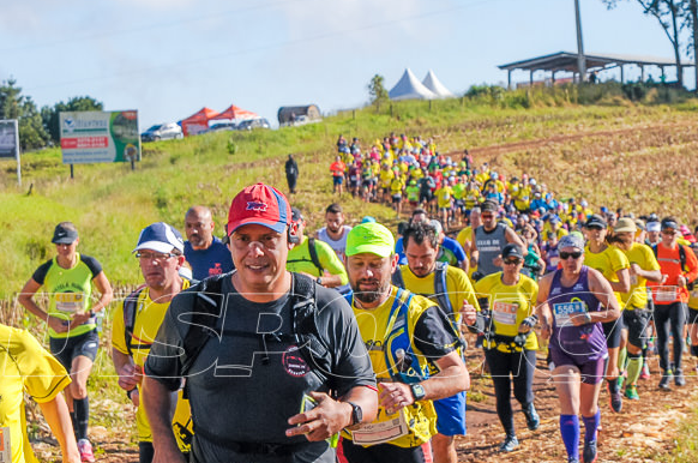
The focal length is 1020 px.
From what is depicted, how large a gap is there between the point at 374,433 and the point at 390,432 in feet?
0.25

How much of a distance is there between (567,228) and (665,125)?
33408 mm

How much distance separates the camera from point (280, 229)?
359cm

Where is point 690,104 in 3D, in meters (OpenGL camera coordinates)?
(20.02, 7.40, -61.18)

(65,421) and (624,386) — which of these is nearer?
(65,421)

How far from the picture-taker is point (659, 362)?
48.4ft

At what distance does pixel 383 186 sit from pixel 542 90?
112 feet

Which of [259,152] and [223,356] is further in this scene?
[259,152]

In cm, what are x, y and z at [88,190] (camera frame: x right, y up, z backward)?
(-1140, 181, -4441)

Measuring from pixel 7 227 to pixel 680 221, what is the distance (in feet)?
71.0

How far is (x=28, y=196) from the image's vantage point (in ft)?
135

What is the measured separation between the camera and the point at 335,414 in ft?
11.2

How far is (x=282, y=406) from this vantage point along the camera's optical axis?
3493mm

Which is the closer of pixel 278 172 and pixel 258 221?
pixel 258 221

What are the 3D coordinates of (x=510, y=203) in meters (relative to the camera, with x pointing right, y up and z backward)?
(4.05, 0.70, -25.90)

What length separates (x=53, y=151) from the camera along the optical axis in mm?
68480

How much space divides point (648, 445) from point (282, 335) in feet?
24.2

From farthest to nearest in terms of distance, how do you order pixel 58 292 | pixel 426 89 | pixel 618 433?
pixel 426 89, pixel 618 433, pixel 58 292

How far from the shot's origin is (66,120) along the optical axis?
5252 centimetres

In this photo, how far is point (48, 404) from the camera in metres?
4.30

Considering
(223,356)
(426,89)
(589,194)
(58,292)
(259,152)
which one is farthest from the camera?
(426,89)

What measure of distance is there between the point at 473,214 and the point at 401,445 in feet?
32.9

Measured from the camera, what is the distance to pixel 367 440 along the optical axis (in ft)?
16.2
